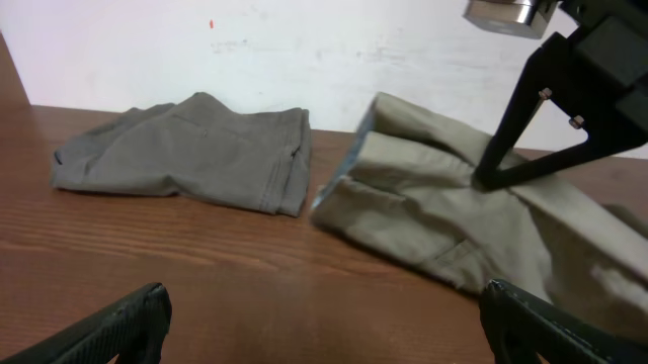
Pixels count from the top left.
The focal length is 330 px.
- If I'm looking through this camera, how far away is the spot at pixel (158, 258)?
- It's about 31.7 centimeters away.
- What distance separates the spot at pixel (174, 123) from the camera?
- Around 44.9 centimeters.
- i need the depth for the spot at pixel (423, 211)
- It's about 25.9 centimeters away.
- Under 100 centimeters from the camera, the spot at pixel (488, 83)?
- Yep.
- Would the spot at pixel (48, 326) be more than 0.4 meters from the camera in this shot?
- Nope.
